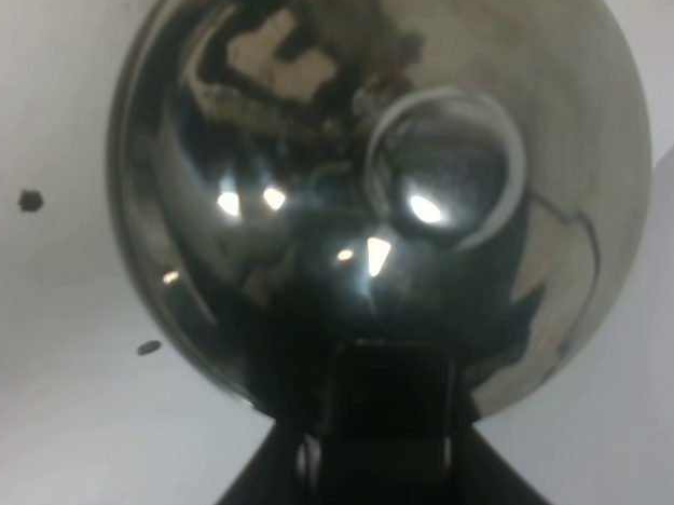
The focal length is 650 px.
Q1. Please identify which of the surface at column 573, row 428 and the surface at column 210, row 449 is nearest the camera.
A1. The surface at column 210, row 449

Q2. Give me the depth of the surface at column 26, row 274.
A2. About 8.5 inches

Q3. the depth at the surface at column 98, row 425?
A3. About 11.5 inches

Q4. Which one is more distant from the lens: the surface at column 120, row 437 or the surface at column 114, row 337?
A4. The surface at column 120, row 437

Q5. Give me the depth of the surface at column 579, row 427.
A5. About 18.2 inches

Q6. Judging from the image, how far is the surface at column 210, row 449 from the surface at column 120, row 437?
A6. About 2.7 inches

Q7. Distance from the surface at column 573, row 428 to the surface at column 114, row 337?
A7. About 13.5 inches

